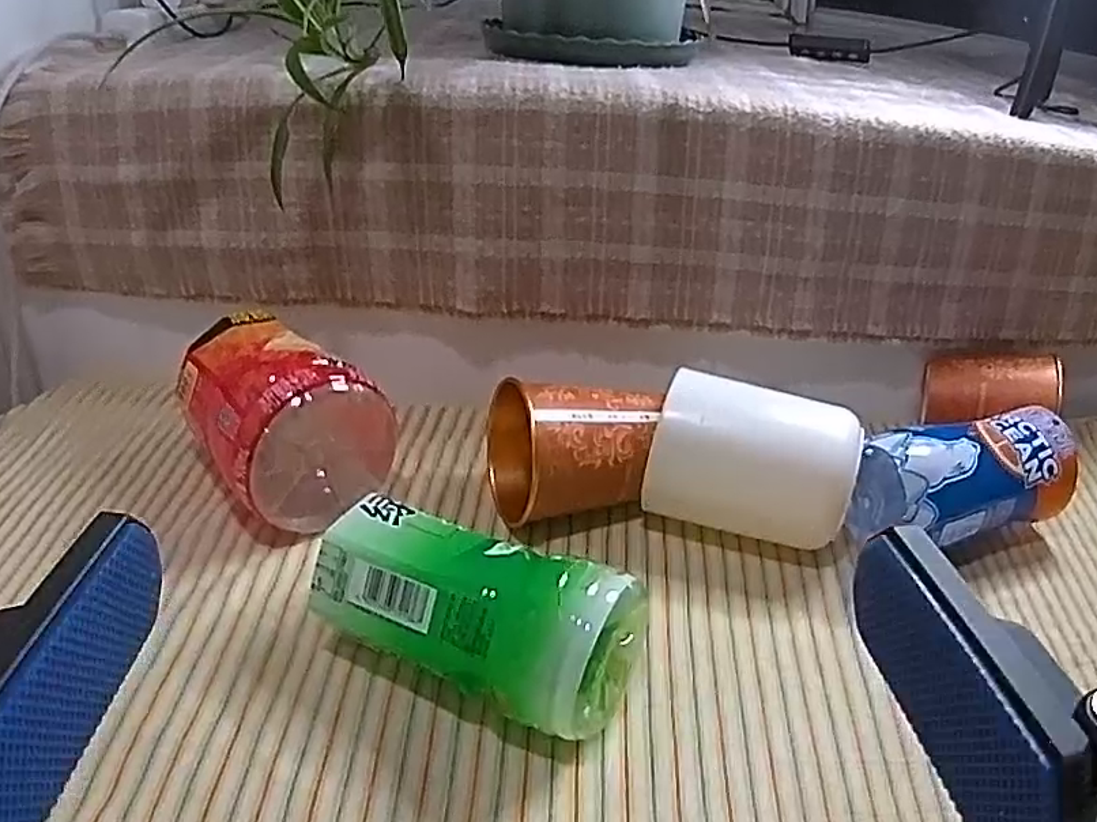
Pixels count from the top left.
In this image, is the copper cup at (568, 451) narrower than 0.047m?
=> No
